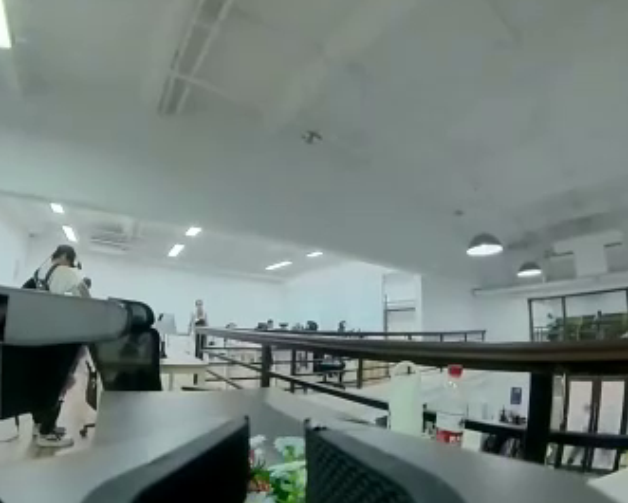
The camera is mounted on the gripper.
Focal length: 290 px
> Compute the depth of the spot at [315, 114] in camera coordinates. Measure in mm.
3303
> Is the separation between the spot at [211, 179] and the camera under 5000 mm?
Yes.
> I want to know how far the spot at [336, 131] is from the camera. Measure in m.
3.566
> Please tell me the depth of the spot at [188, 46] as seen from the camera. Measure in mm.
2169
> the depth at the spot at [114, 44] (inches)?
77.0
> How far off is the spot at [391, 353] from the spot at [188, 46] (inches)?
113.5
